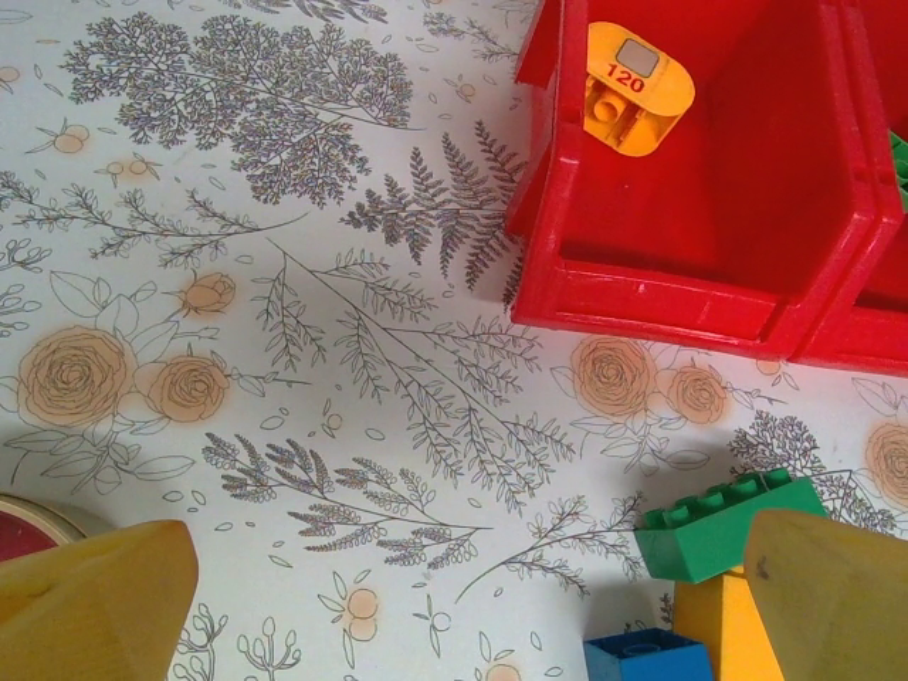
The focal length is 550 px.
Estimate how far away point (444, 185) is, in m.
0.261
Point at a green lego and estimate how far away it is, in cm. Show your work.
Location: (691, 539)
Endpoints: (644, 558), (815, 491)
Size in pixels = sqrt((815 - 644)^2 + (558 - 491)^2) = 184 px
Real size ≈ 7.0 cm
Distance from the camera = focal length * real size / size in pixels = 550 * 7.0 / 184 = 20.9 cm
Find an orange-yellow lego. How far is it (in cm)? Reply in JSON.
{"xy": [639, 88], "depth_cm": 25.6}
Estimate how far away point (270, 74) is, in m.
0.264
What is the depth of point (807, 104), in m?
0.226
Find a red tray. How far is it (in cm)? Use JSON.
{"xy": [720, 240], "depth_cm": 27.0}
